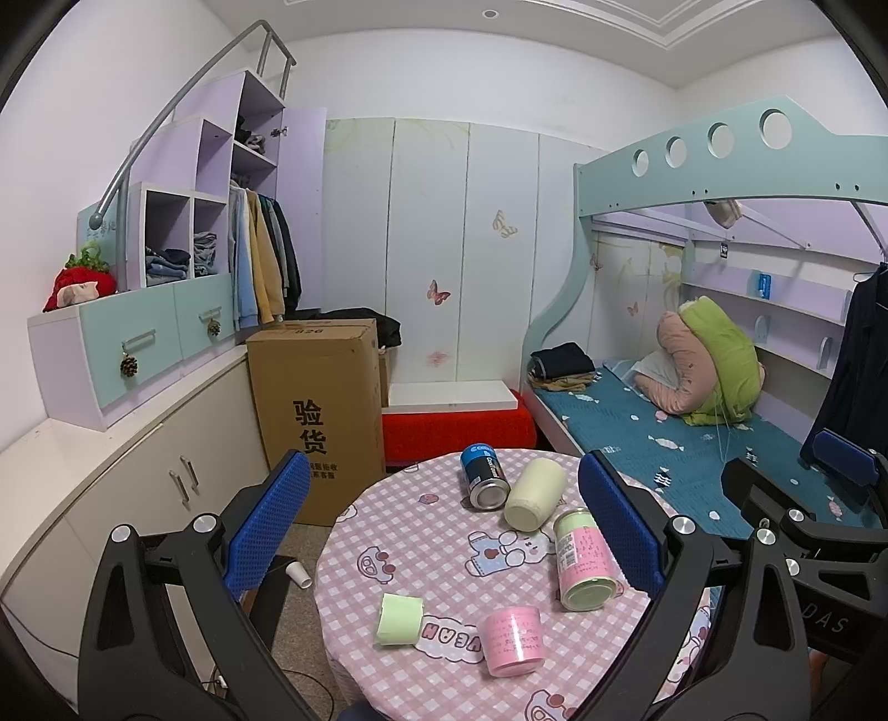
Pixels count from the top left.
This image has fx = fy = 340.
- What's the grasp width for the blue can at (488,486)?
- 5.8 centimeters.
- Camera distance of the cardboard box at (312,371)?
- 106.9 centimeters.
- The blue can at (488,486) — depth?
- 47.9 centimeters.
